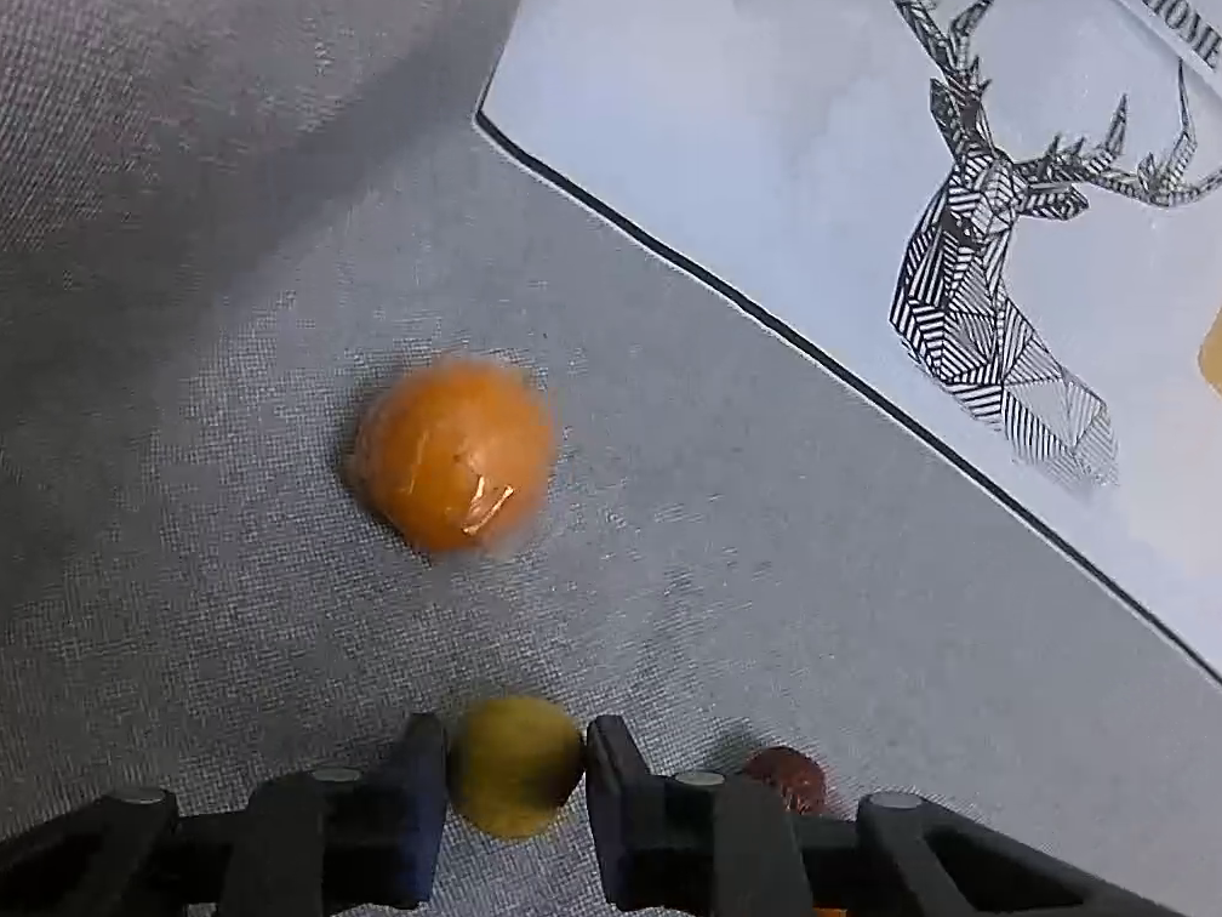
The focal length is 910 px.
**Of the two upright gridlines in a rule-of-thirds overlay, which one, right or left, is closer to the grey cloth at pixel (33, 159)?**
Left.

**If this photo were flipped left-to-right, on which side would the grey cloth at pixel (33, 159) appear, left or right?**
Right.

